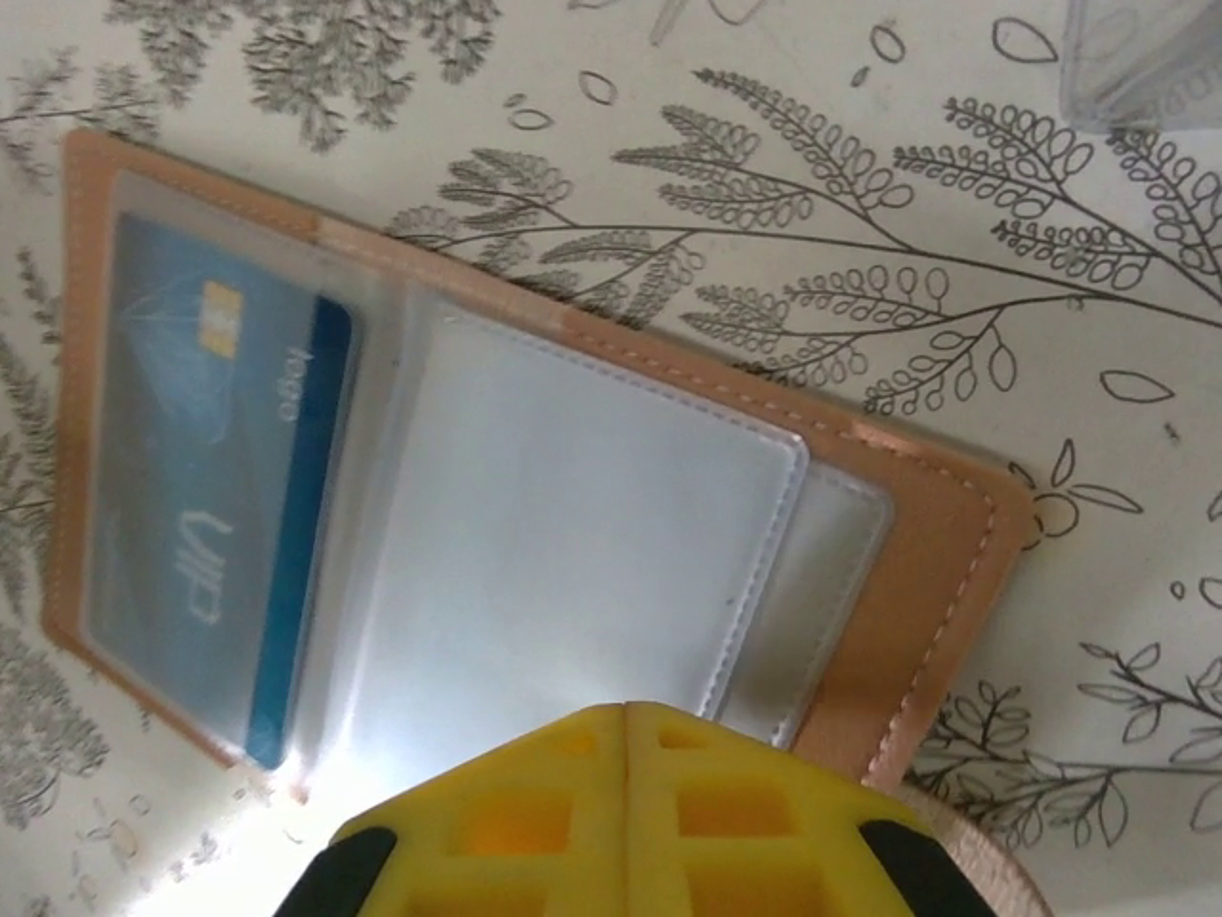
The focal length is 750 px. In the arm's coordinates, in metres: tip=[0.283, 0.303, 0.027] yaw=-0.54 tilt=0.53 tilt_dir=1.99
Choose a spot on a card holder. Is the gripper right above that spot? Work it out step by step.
Card holder: pixel (573, 554)
Spot straight below the gripper: (664, 698)
Error right in the picture ≈ -0.013 m
Error up in the picture ≈ 0.020 m
Picture right, in the arm's axes = (cos(yaw), sin(yaw)) = (cos(-0.54), sin(-0.54)) = (0.858, -0.514)
Picture up, in the arm's axes = (-sin(yaw), cos(yaw)) = (0.514, 0.858)
Move = error right · picture right + error up · picture up = -0.013 · (0.858, -0.514) + 0.020 · (0.514, 0.858) = (-0.001, 0.024) m
Target = tip + move = (0.283, 0.303) + (-0.001, 0.024) = (0.282, 0.327) m
Length of the move = √((-0.001)² + 0.024²) = 0.024 m
Lined up (within 0.02 m)? 0.024 ≥ 0.02, so no
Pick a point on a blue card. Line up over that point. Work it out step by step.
Blue card: pixel (210, 497)
Spot straight below the gripper: (664, 698)
Error right in the picture ≈ -0.088 m
Error up in the picture ≈ 0.023 m
Picture right, in the arm's axes = (cos(yaw), sin(yaw)) = (cos(-0.54), sin(-0.54)) = (0.858, -0.514)
Picture up, in the arm's axes = (-sin(yaw), cos(yaw)) = (0.514, 0.858)
Move = error right · picture right + error up · picture up = -0.088 · (0.858, -0.514) + 0.023 · (0.514, 0.858) = (-0.064, 0.065) m
Target = tip + move = (0.283, 0.303) + (-0.064, 0.065) = (0.219, 0.368) m
Length of the move = √((-0.064)² + 0.065²) = 0.091 m
Already lined up (within 0.02 m)? 0.091 ≥ 0.02, so no
